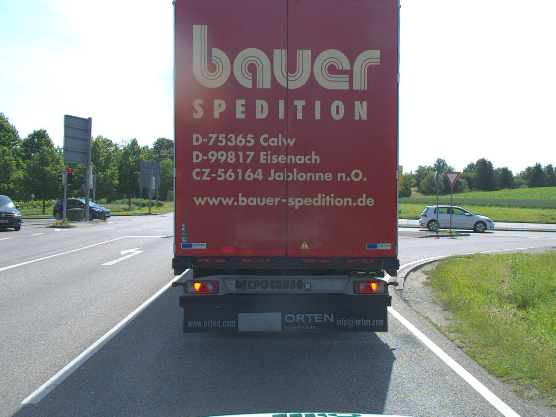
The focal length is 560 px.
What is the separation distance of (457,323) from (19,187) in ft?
242

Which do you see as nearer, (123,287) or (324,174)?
(324,174)

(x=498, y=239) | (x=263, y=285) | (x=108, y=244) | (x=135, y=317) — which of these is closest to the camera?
(x=263, y=285)

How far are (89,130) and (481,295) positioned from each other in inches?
1234

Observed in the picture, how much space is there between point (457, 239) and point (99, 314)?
20811mm

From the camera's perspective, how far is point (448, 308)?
8838 mm

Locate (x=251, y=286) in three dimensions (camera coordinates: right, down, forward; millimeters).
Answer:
(-307, 852, 6482)

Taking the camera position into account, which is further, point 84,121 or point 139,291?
point 84,121

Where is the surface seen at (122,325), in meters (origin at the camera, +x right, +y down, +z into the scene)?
(-1.93, 1.39, 7.03)

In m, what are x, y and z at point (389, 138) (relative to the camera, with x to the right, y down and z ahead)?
(1.26, -0.76, 6.30)

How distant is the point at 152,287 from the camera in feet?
33.5

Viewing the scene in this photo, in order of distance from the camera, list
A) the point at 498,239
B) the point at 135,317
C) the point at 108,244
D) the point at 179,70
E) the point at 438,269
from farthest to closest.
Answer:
the point at 498,239 → the point at 108,244 → the point at 438,269 → the point at 135,317 → the point at 179,70

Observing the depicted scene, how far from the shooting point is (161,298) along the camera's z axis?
9039 mm

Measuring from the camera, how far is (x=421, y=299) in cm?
964

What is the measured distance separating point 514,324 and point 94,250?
13.3m

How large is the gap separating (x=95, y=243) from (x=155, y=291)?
11.1 metres

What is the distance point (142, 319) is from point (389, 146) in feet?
12.6

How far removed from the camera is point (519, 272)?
13.4 metres

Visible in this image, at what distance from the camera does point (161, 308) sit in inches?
324

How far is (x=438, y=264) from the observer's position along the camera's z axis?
1473 cm

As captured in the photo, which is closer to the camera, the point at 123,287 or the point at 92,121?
the point at 123,287

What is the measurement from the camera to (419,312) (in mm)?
8053

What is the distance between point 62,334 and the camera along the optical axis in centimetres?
653
